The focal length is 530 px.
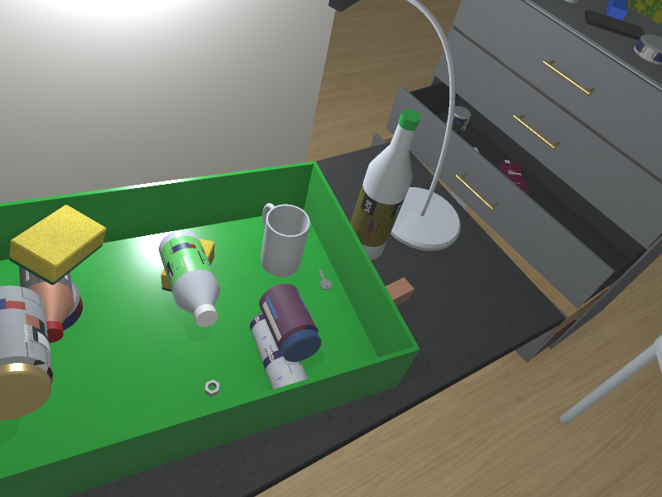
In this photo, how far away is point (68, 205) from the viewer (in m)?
0.809

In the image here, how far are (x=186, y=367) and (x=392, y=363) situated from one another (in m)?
0.304

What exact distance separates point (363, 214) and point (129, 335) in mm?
423

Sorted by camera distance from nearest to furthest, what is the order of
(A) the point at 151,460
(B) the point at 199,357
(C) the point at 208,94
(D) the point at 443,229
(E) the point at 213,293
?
(A) the point at 151,460 < (E) the point at 213,293 < (B) the point at 199,357 < (D) the point at 443,229 < (C) the point at 208,94

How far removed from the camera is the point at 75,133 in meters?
1.204

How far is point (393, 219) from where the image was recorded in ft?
3.007

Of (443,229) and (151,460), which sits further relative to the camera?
(443,229)

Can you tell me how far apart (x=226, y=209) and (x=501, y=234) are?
2.840 feet

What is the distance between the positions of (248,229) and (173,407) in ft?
1.166

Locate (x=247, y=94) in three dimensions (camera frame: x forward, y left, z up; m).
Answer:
(1.384, 0.218, 0.402)

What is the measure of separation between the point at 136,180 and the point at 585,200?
1298 mm

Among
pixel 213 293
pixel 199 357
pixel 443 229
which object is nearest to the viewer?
pixel 213 293

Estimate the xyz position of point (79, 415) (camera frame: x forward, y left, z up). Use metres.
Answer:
(0.712, 0.338, -0.225)

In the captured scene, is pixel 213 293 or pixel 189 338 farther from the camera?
pixel 189 338

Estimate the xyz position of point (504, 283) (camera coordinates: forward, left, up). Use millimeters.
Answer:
(1017, -333, -68)

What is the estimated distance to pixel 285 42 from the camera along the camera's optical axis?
132.4 cm

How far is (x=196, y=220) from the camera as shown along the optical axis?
3.104 feet

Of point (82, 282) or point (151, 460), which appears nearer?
point (151, 460)

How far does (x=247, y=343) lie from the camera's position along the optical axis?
0.829 m

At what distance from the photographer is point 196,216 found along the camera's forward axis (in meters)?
0.938

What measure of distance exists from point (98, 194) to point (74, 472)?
405 mm

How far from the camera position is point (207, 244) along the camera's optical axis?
887mm

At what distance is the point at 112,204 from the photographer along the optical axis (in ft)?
2.760
